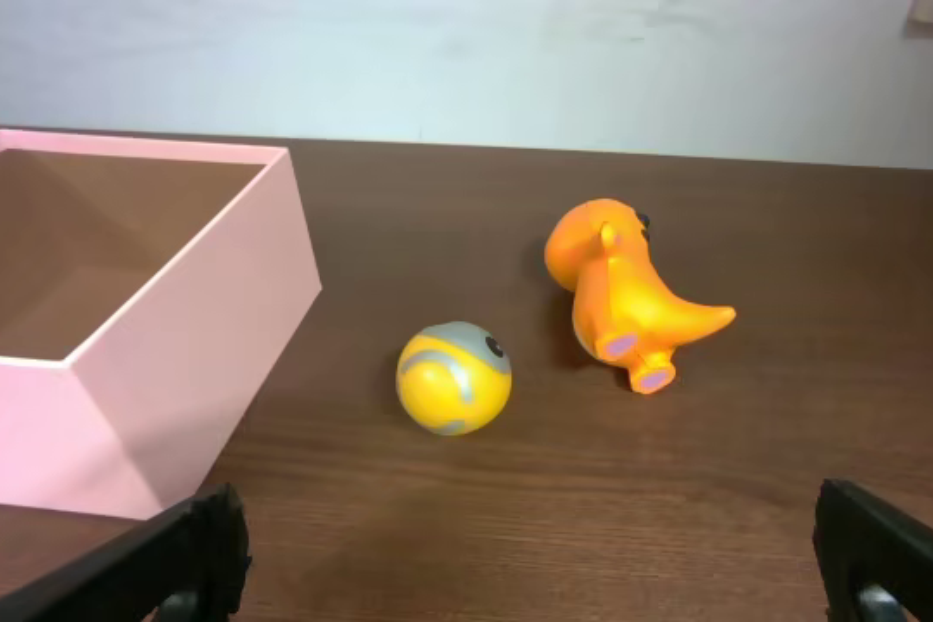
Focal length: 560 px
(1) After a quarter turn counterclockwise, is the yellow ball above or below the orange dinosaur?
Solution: below
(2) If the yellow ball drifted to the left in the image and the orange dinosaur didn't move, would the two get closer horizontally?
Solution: no
